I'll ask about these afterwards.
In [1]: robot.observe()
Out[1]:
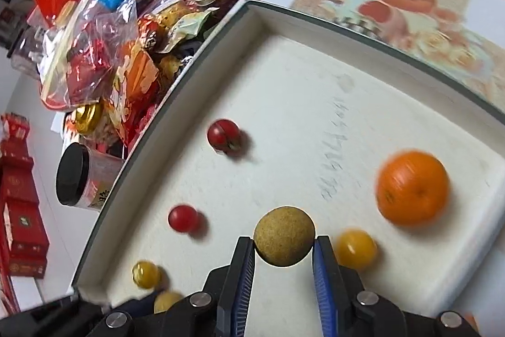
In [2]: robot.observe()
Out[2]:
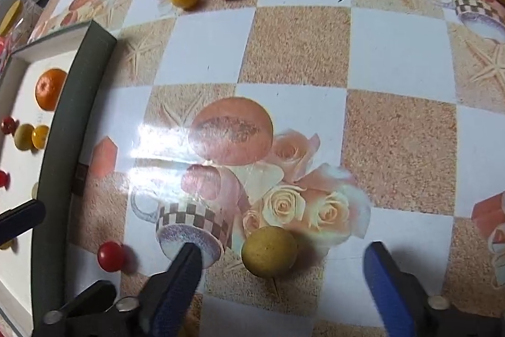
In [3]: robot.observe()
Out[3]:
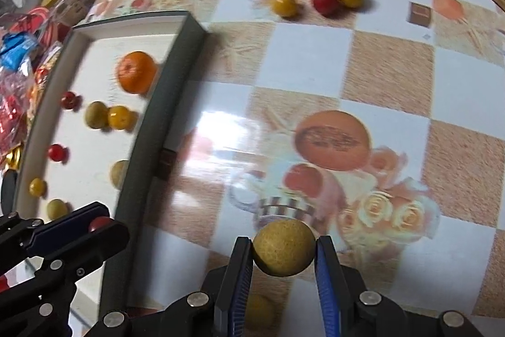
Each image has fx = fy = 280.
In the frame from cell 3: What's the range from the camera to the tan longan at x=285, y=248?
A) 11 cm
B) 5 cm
A)

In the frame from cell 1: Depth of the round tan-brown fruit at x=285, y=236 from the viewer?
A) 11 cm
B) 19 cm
A)

